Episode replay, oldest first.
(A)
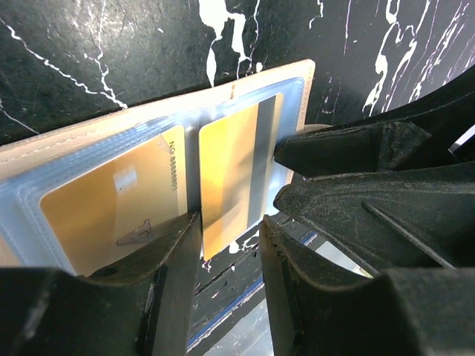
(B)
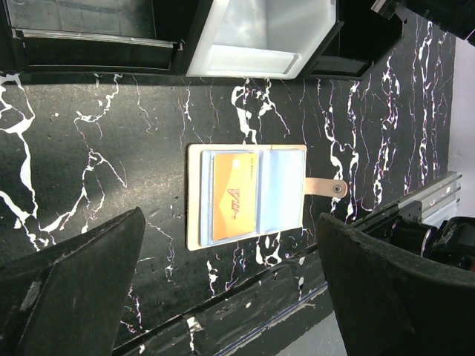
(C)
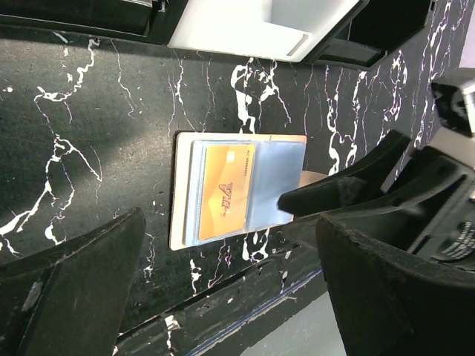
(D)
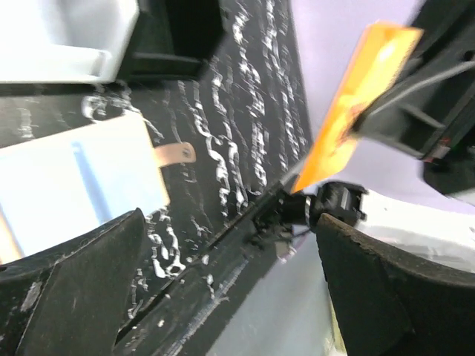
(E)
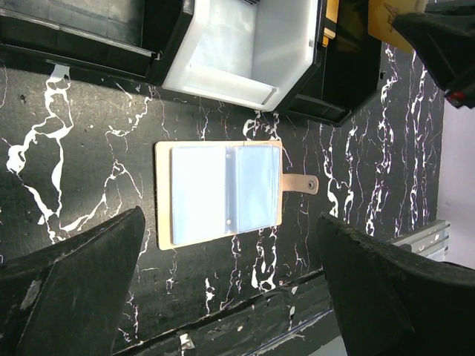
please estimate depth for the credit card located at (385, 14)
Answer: approximately 28 cm
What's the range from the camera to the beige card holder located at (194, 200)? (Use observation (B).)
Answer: approximately 28 cm
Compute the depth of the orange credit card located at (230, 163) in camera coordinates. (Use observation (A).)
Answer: approximately 14 cm
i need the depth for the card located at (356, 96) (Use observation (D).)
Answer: approximately 14 cm
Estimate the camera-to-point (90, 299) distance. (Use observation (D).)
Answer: approximately 9 cm
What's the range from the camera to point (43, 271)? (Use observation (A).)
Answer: approximately 3 cm
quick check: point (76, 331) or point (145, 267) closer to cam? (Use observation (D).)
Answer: point (76, 331)
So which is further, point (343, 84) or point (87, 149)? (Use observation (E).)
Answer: point (343, 84)
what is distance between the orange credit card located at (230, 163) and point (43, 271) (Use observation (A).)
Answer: approximately 11 cm
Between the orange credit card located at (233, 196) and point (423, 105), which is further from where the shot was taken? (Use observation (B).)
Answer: point (423, 105)
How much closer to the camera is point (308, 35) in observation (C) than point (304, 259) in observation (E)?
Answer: 18 cm
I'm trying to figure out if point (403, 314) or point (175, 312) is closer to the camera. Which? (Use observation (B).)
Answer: point (403, 314)
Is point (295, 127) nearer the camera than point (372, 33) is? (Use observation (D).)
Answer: no
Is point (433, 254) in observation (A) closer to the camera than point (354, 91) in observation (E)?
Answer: yes
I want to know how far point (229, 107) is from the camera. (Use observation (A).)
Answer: approximately 12 cm
